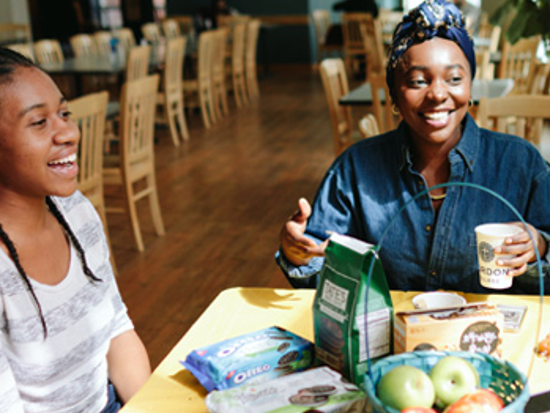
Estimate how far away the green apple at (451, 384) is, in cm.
105.7
